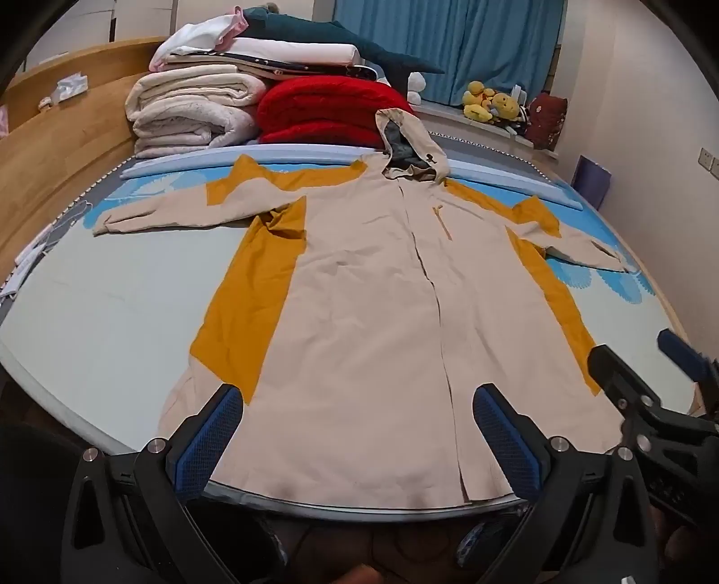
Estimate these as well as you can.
Estimate the distance between the camera and point (449, 254). Give it in millimeters. Tell me briefly.

Depth: 457 millimetres.

Work out whether point (496, 354) or point (322, 131) is the more distant one. Answer in a sentence.

Point (322, 131) is the more distant one.

160 millimetres: is point (585, 414) farther than that from the camera?

Yes.

Under 300 millimetres from the camera, point (160, 125)?

No.

Give me the depth of point (158, 139). Give it in millimeters. Tell me briefly.

Somewhere near 705 millimetres.

Need depth of point (383, 378) from the camera. Give it in millimeters. Answer in a sentence.

I'd say 291 millimetres.

Point (496, 354) to point (383, 378), how far, in millimeters? Tell me briefly.

152 millimetres or so.

